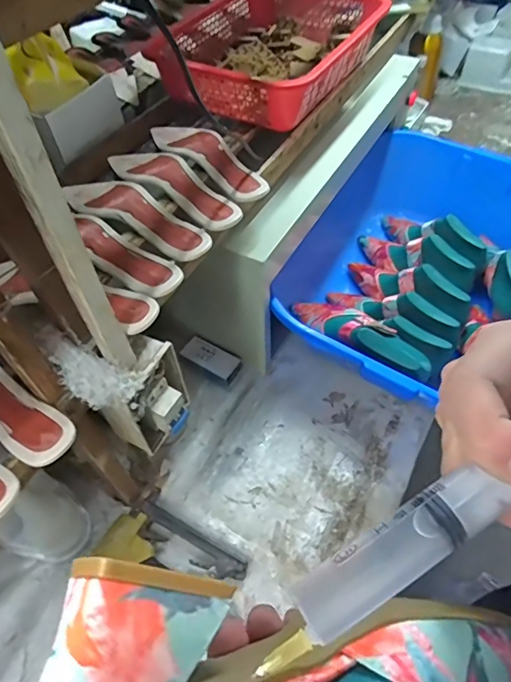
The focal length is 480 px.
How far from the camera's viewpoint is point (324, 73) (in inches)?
27.72

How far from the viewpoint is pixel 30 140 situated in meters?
0.321

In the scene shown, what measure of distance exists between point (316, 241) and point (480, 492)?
0.887 m

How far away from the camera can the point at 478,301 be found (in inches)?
34.98

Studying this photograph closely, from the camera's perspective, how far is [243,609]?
2.122 feet

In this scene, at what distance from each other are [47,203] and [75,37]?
3.489ft

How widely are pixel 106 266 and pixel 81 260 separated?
150 mm

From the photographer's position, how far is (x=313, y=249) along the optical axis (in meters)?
1.006

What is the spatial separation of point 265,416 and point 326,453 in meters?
0.118

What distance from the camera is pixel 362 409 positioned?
82.3cm

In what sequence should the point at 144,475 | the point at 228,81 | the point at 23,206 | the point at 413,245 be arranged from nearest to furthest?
the point at 23,206, the point at 228,81, the point at 144,475, the point at 413,245

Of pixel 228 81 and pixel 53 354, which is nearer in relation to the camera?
pixel 53 354

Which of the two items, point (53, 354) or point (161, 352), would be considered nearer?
point (53, 354)

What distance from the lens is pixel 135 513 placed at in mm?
698

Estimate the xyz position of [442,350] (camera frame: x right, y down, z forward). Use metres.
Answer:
(0.289, 0.015, 0.742)

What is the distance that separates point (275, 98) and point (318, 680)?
2.213ft

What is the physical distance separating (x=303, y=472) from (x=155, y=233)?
426 millimetres

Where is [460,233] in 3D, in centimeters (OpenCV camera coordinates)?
(38.5, -20.2, 90.1)

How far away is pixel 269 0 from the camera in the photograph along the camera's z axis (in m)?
0.907

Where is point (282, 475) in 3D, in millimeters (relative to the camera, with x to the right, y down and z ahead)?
(42, 209, 752)

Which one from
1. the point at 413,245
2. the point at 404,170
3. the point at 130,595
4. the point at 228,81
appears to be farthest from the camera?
the point at 404,170

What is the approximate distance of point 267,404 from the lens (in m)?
0.828

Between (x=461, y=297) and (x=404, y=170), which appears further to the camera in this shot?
(x=404, y=170)
